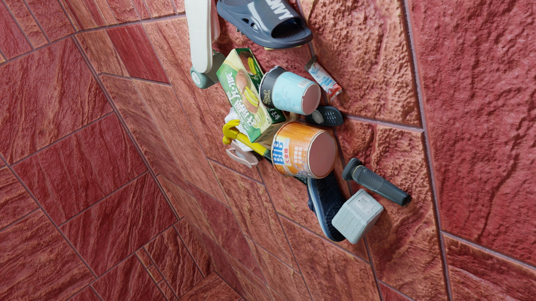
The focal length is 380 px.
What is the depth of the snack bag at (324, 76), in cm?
86.2
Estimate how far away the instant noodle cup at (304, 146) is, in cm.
98.2
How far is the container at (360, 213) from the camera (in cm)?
100.7
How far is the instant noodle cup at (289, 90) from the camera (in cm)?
92.7
